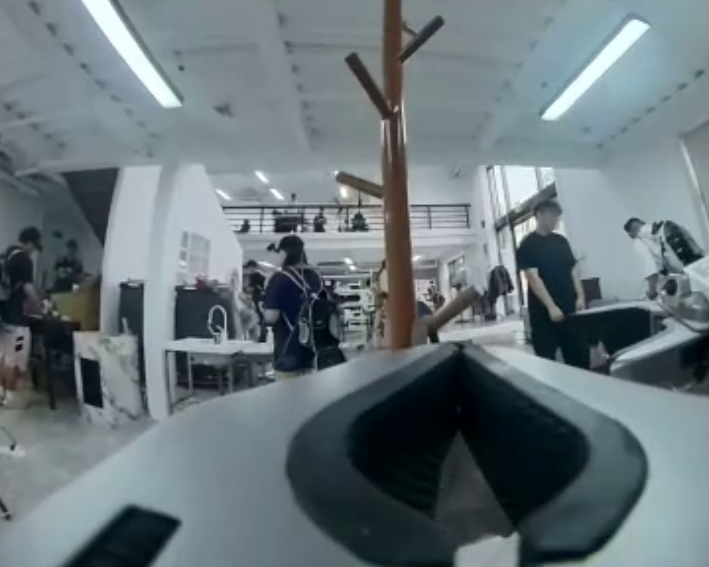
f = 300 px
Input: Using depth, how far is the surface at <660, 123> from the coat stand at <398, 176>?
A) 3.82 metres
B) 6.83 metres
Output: A) 3.82 metres
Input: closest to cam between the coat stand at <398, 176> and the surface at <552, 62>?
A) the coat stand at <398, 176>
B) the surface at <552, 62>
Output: A) the coat stand at <398, 176>
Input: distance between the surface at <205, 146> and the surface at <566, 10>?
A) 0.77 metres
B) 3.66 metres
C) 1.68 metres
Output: B) 3.66 metres
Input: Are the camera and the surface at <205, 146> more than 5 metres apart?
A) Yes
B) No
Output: B) No
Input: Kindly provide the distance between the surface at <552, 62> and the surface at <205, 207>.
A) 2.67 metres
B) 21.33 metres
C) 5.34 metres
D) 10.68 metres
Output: C) 5.34 metres
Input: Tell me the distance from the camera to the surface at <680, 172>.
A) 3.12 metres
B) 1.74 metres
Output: B) 1.74 metres
